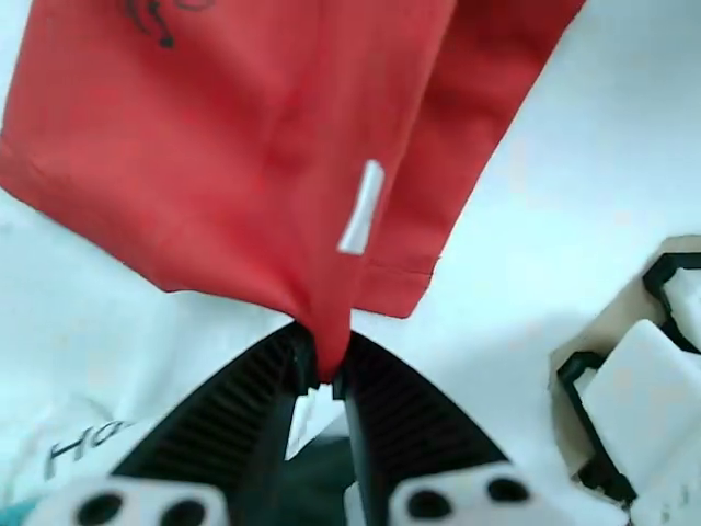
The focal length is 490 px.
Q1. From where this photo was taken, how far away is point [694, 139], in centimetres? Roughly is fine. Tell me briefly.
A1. The distance from the camera to point [694, 139] is 18 centimetres.

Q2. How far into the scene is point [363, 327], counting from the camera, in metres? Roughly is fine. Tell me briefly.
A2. The distance from the camera to point [363, 327] is 0.21 metres.

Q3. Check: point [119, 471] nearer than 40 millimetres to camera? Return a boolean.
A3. False

